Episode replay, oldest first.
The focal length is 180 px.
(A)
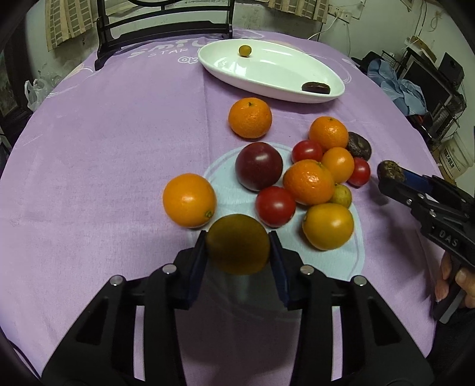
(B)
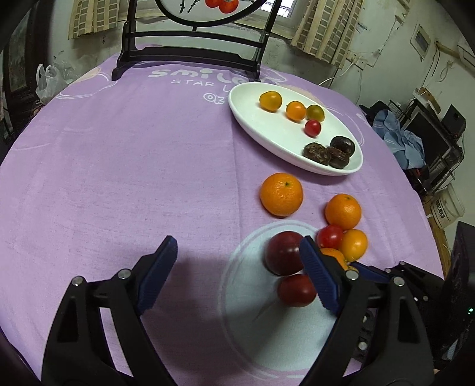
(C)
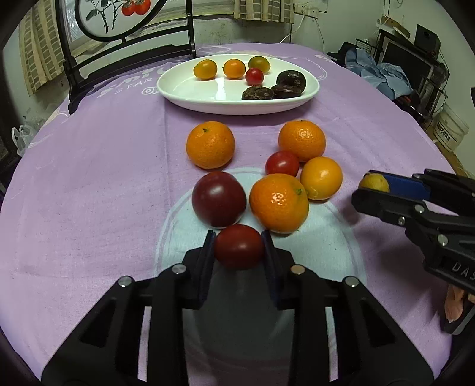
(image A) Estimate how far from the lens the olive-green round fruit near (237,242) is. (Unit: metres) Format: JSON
{"result_m": 0.096}
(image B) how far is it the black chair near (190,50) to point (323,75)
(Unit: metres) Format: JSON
{"result_m": 0.967}
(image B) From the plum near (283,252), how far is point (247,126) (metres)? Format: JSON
{"result_m": 0.149}
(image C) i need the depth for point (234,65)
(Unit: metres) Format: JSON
{"result_m": 0.261}
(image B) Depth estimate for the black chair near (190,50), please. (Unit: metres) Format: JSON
{"result_m": 0.345}
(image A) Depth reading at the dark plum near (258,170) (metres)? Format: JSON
{"result_m": 0.132}
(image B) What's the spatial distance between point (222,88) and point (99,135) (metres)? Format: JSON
{"result_m": 0.243}
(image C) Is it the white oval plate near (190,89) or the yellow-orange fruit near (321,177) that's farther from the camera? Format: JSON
{"result": "white oval plate"}
